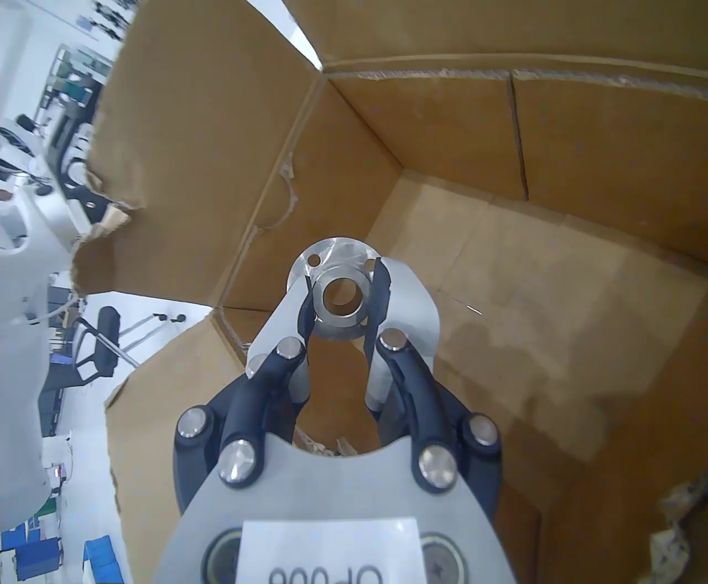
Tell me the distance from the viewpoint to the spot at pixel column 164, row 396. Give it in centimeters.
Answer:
20.5 centimeters.
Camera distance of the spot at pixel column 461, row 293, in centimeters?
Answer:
25.8 centimeters.
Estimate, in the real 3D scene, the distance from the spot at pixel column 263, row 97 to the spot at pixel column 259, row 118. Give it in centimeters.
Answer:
1.5 centimeters.
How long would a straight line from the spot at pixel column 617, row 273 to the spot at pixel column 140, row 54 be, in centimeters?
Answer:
36.0 centimeters.
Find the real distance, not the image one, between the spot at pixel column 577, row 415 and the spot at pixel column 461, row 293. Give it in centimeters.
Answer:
13.2 centimeters.
